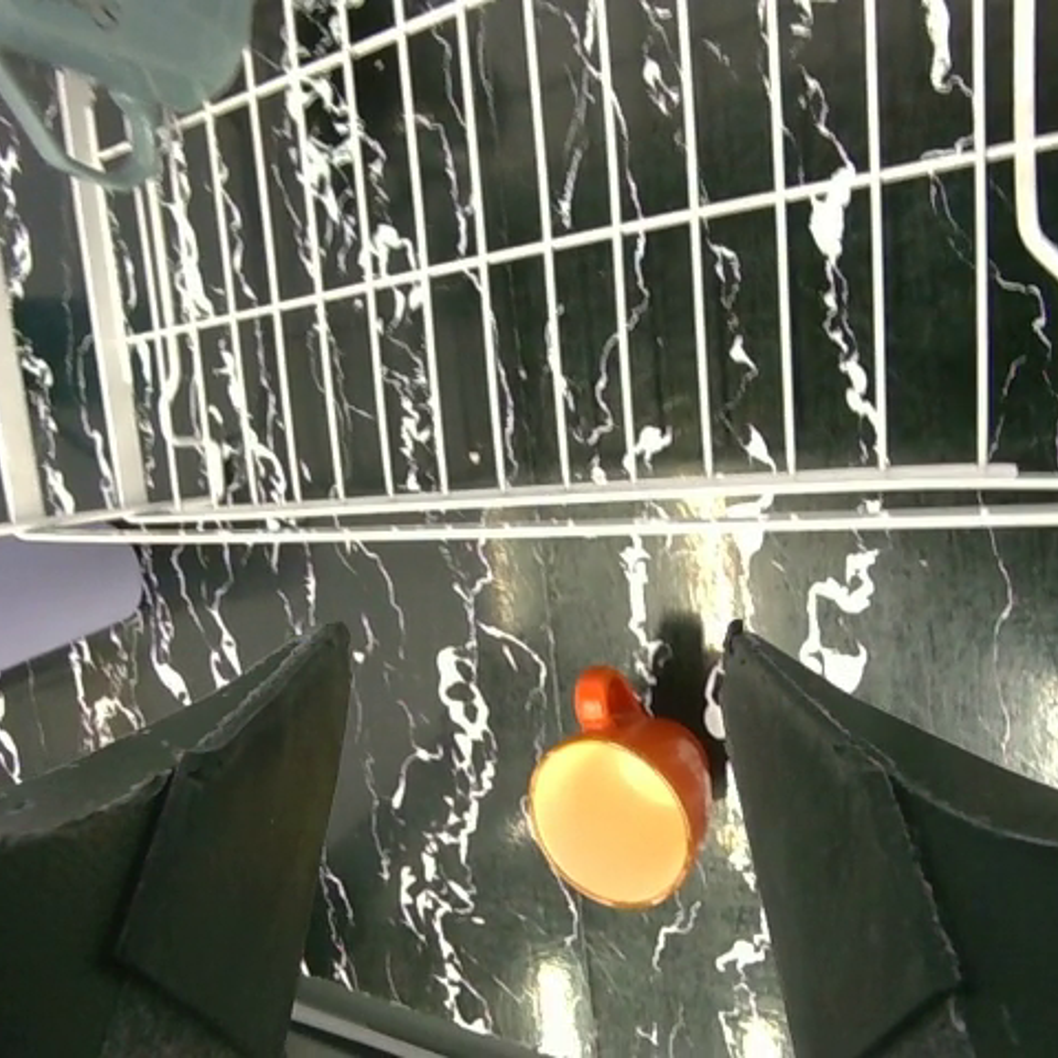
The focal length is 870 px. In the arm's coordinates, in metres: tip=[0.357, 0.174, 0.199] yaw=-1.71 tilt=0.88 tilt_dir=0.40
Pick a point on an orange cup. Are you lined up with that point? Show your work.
Orange cup: pixel (622, 794)
Where the gripper would land if lowered vertically: (812, 526)
Offset right in the picture ≈ -0.049 m
Offset up in the picture ≈ -0.091 m
Picture right, in the arm's axes = (cos(yaw), sin(yaw)) = (cos(-1.71), sin(-1.71)) = (-0.139, -0.990)
Picture up, in the arm's axes = (-sin(yaw), cos(yaw)) = (0.990, -0.139)
Move = offset right × picture right + offset up × picture up = -0.049 × (-0.139, -0.990) + (-0.091) × (0.990, -0.139) = (-0.083, 0.061) m
Goal = tip + move = (0.357, 0.174) + (-0.083, 0.061) = (0.274, 0.235) m
Distance to move = √((-0.083)² + 0.061²) = 0.103 m
Lined up (within 0.02 m)? 0.103 ≥ 0.02, so no
